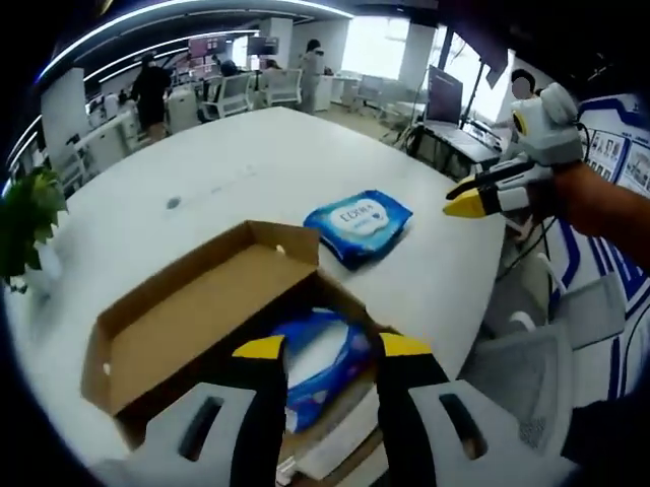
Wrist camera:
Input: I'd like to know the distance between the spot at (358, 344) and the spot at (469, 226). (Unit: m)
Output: 0.428
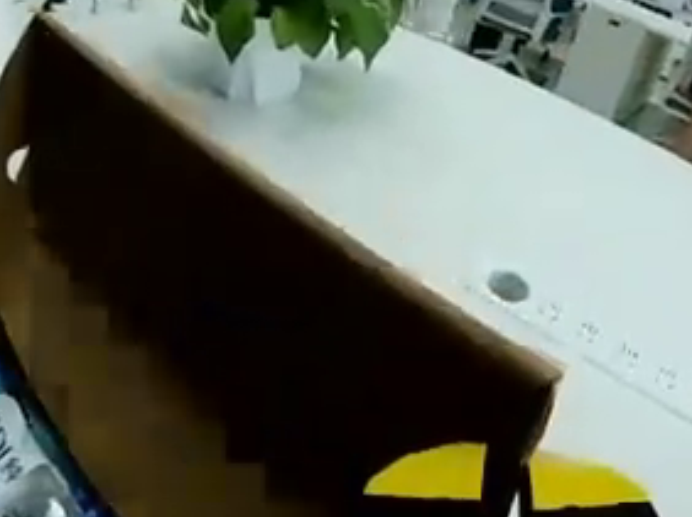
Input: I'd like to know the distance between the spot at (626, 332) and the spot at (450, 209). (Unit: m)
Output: 0.232
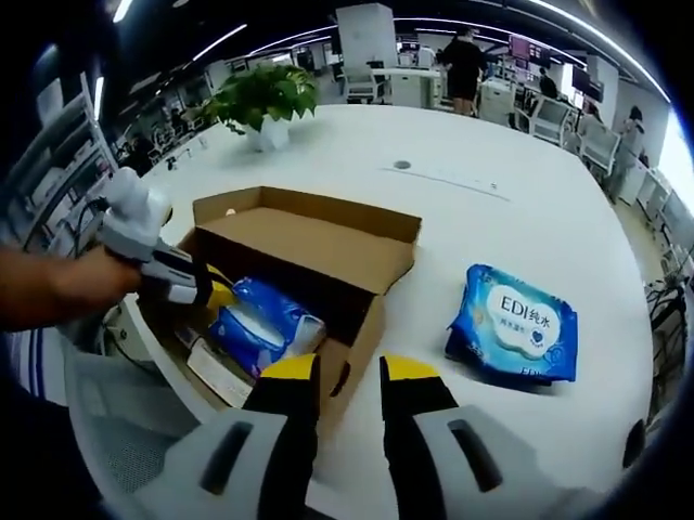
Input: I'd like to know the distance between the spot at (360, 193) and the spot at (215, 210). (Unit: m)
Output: 0.267
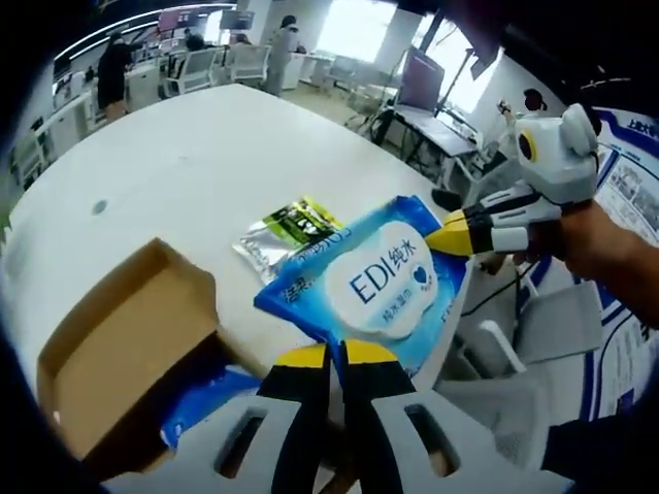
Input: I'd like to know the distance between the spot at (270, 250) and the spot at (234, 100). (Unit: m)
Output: 0.682
